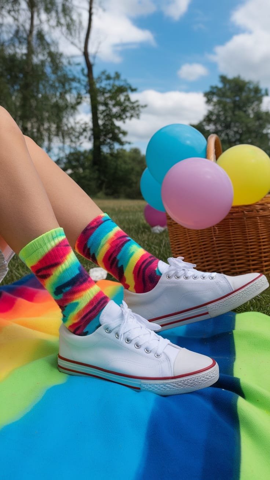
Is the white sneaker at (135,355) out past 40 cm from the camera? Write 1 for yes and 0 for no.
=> 1
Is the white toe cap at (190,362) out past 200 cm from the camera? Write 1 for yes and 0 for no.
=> 0
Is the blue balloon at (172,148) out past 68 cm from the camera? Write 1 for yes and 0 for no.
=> 1
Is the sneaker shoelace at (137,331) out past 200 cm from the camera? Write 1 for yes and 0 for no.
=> 0
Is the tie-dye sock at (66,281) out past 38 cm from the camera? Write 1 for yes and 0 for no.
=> 1
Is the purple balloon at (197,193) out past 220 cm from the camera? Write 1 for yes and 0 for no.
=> 0
